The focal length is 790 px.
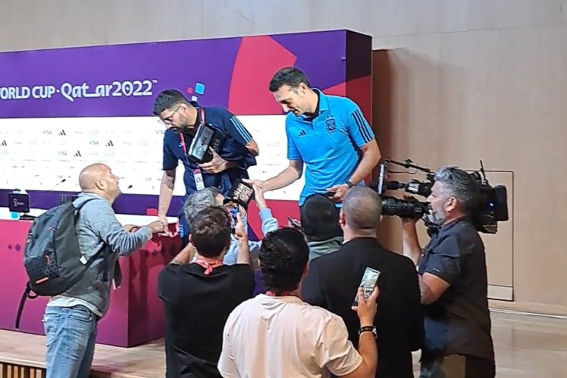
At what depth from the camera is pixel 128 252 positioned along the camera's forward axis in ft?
11.6

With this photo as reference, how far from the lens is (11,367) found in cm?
420

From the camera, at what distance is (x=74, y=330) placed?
3.48m

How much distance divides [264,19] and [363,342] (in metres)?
4.42

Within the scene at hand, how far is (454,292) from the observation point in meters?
2.78

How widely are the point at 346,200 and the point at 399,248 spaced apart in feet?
11.0

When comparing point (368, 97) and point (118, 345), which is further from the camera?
point (368, 97)

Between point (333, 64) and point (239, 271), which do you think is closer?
point (239, 271)

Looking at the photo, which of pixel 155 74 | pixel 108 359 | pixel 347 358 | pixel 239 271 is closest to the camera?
pixel 347 358

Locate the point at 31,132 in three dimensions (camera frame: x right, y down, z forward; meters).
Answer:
(-2.15, -0.49, 6.74)

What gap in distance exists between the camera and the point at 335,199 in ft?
15.1

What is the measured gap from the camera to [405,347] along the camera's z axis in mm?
2600

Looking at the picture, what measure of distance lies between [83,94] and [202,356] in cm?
413

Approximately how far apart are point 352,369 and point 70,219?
1.79 meters

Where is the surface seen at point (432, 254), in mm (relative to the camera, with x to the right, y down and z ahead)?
(528, 231, 2785)

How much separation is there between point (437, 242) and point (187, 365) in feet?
3.25

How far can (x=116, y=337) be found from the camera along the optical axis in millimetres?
4449

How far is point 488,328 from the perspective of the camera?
2809mm

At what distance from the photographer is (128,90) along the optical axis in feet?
20.6

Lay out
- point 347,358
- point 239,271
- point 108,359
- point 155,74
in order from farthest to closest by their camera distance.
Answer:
point 155,74 > point 108,359 > point 239,271 > point 347,358

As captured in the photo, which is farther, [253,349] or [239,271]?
[239,271]

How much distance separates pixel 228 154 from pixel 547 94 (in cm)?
220

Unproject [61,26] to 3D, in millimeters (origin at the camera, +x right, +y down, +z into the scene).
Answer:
(-2049, -1499, 7281)
